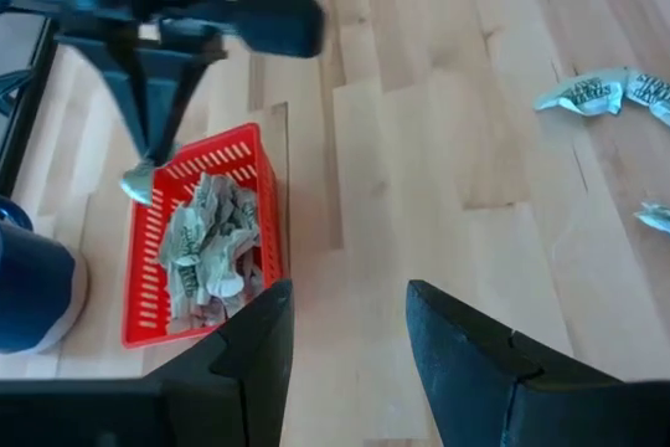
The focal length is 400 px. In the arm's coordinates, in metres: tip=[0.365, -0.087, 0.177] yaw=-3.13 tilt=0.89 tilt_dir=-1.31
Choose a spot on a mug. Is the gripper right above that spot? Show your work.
Mug: pixel (1, 279)
Spot straight below the gripper: (411, 380)
Error right in the picture: about -0.287 m
Error up in the picture: about 0.073 m
Picture right, in the arm's axes = (cos(yaw), sin(yaw)) = (cos(-3.13), sin(-3.13)) = (-1.000, -0.012)
Picture up, in the arm's axes = (-sin(yaw), cos(yaw)) = (0.012, -1.000)
Move = error right * picture right + error up * picture up = -0.287 * (-1.000, -0.012) + 0.073 * (0.012, -1.000) = (0.288, -0.070) m
Goal = tip + move = (0.365, -0.087) + (0.288, -0.070) = (0.653, -0.157) m
Distance to move = sqrt(0.288^2 + (-0.070)^2) = 0.296 m
Lined up (within 0.02 m)? 0.296 >= 0.02, so no
